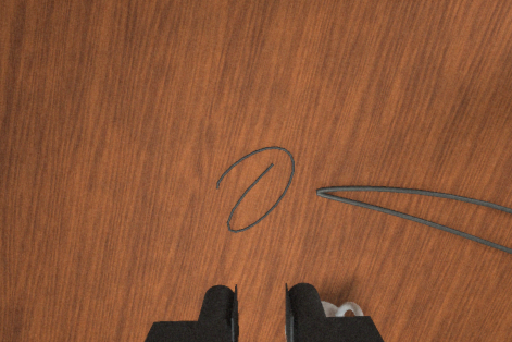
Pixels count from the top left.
Suppose you drive the end effector forward by 20 inches. Would you still come up short of the point at <479, 63>? (Y/N) Answer: N
Is the separation between the point at <435, 84> and the tool tip below 6 inches? (Y/N) Answer: N
left/right distance from the fingertips to the point at <123, 197>
(in inches) Answer: 7.0 inches left
